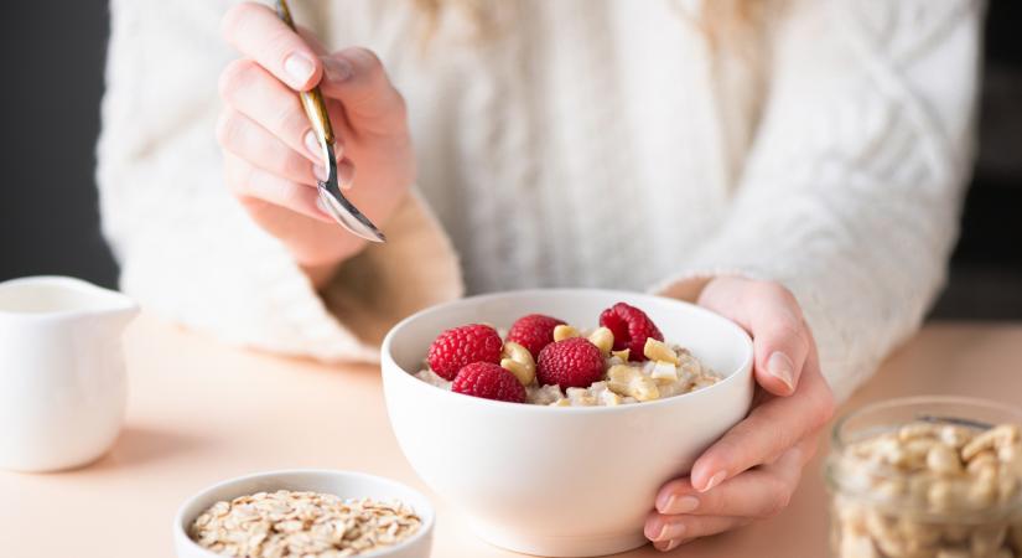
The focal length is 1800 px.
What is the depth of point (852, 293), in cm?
71.5
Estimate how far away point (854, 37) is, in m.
0.835
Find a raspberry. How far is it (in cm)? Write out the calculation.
Position in the image: (463, 349)
Edges: (428, 360), (499, 336)
Span in the image = sqrt((499 - 428)**2 + (360 - 336)**2) = 75 px
Real span ~ 2.4 cm
Distance = focal length * real span / span in the image = 1800 * 2.4 / 75 = 57.6 cm
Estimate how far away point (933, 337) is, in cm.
79.7
